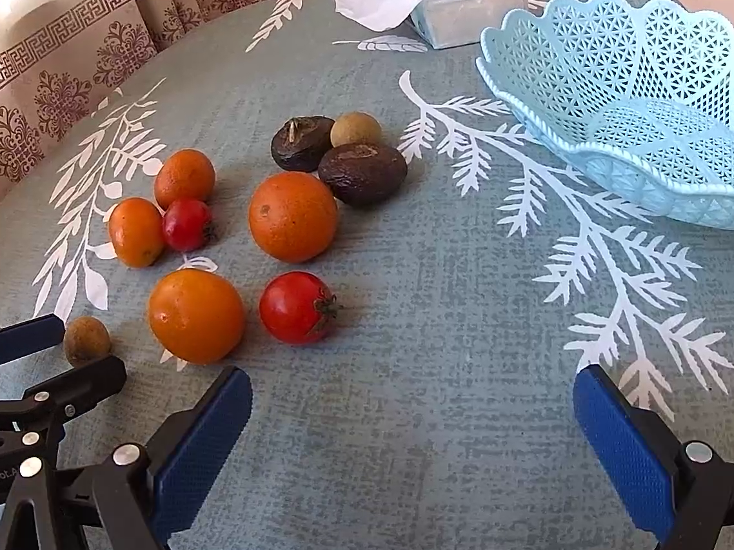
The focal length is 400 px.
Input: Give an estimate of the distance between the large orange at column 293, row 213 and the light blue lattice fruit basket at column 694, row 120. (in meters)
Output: I get 0.230 meters.
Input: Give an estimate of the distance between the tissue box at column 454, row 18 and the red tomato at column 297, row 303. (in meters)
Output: I get 0.262 meters.
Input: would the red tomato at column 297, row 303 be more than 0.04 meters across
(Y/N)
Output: N
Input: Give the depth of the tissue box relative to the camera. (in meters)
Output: The depth is 0.274 meters.
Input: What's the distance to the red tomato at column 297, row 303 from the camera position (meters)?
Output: 0.133 meters or so.
